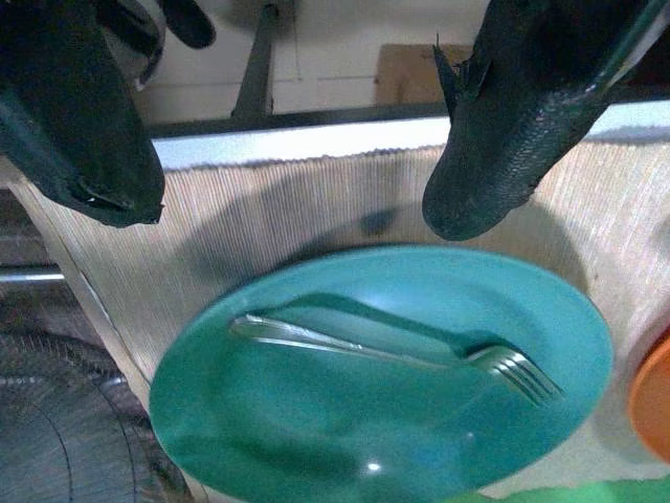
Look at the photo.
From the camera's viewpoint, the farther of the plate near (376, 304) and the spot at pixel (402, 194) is the plate near (376, 304).
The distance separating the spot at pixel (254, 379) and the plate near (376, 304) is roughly 3 inches.
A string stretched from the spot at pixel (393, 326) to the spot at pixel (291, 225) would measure 3 inches.
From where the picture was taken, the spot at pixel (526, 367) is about 9 inches away.
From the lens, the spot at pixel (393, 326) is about 8 inches away.
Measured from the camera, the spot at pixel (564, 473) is 13 inches away.
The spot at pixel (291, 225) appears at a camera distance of 7 inches.
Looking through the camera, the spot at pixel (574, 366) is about 8 inches away.
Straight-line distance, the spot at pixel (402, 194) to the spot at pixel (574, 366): 5 inches.
